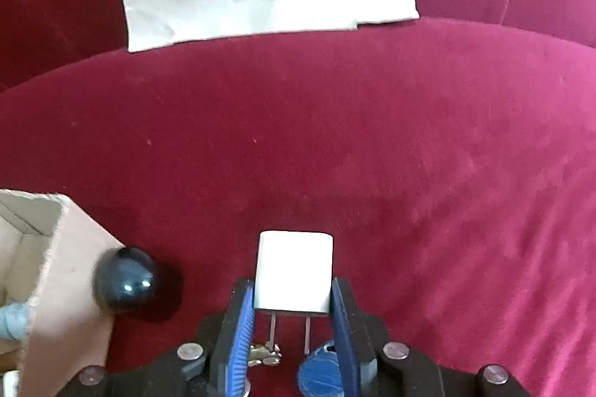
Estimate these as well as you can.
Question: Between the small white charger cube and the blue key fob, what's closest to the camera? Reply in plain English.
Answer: Between the small white charger cube and the blue key fob, the one that comes first in depth is the small white charger cube.

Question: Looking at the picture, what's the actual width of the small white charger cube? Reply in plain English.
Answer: The small white charger cube measures 0.027 m across.

